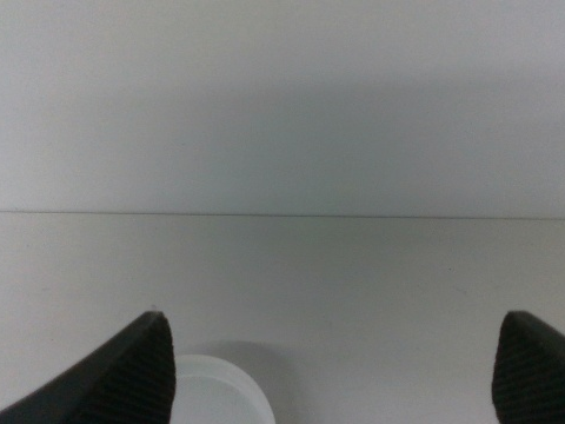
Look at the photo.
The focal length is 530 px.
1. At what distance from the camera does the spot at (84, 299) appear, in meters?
About 0.596 meters
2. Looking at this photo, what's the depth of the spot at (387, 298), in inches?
About 21.1 inches
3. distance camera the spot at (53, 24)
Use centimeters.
About 52.4 centimeters
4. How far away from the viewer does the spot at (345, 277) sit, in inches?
About 22.3 inches
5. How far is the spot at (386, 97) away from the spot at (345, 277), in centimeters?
About 19.4 centimeters
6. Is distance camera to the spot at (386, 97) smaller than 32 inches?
Yes
